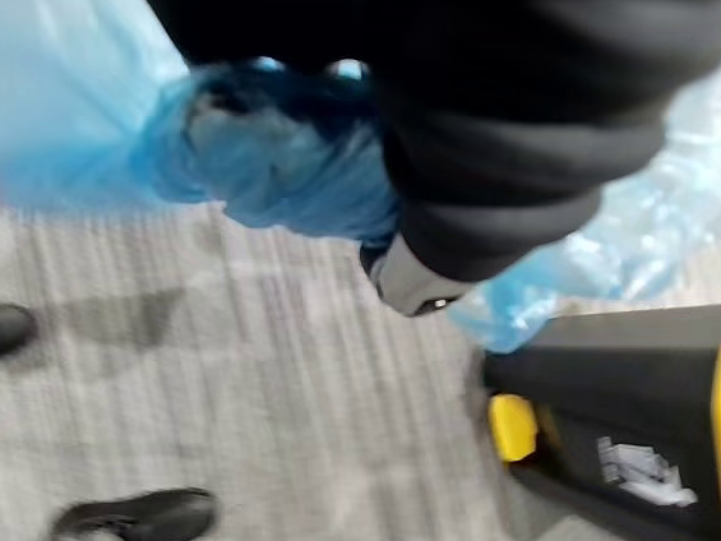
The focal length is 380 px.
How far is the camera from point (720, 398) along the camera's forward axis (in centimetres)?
41.3

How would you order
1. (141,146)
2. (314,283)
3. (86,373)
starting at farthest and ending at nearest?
(314,283) > (86,373) > (141,146)

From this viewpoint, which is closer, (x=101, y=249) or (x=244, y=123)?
(x=244, y=123)

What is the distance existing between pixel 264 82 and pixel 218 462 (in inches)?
24.29

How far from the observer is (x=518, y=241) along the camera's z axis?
2.46 inches

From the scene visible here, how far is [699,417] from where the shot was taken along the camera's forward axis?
438mm

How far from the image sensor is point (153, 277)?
56.0cm

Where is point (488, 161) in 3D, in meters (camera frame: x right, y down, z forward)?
(0.017, -0.015, 0.052)

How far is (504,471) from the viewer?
2.622 ft

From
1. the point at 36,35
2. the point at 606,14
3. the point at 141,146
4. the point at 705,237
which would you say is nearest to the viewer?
the point at 606,14

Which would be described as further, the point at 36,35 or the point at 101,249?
the point at 101,249

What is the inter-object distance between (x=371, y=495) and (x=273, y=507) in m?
0.17

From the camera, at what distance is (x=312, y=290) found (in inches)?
26.10

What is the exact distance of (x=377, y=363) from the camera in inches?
27.61

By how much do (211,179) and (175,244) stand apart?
548 mm

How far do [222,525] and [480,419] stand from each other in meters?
0.50

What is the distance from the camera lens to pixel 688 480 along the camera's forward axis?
47.1 cm

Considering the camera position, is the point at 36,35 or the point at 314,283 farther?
the point at 314,283

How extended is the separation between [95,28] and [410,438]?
746 mm

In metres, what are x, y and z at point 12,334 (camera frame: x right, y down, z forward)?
(-0.432, 0.080, 0.473)

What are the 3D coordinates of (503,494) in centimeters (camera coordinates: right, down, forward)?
(28.9, 45.3, 79.1)

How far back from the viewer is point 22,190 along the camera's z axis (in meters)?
0.10
